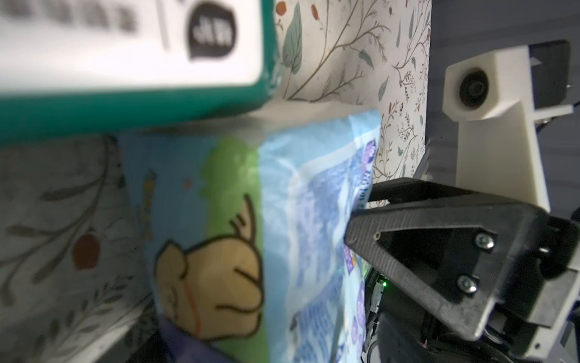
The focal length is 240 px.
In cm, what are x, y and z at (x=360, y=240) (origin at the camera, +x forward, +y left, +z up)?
(10.6, -3.1, -2.4)

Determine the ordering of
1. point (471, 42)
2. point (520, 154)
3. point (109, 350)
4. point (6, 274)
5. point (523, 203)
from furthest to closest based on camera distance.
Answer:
point (471, 42), point (520, 154), point (523, 203), point (109, 350), point (6, 274)

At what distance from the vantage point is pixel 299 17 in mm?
133

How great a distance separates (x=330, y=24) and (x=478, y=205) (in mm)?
128

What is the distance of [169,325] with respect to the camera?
2.45 inches

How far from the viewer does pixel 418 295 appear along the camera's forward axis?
0.366ft

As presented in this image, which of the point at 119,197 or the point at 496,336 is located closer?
the point at 119,197

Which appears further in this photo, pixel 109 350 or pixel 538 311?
pixel 538 311

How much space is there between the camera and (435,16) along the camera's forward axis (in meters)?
0.380

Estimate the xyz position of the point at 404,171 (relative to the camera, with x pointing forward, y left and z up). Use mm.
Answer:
(360, -166, 13)

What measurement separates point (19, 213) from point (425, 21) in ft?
1.360

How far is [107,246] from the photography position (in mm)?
74

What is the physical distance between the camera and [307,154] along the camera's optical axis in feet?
0.190

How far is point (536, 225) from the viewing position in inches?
4.02

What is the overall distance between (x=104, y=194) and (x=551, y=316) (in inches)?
7.02

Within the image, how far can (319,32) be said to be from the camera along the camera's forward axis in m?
0.150

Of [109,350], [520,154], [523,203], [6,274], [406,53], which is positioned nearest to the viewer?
[6,274]

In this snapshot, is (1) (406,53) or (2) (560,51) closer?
(2) (560,51)

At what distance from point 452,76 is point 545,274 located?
0.347 ft

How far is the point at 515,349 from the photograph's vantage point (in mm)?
108

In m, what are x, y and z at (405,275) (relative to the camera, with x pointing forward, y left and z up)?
(0.111, -0.053, -0.041)

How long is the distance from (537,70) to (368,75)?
11.3 cm

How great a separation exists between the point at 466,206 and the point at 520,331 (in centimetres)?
6.1
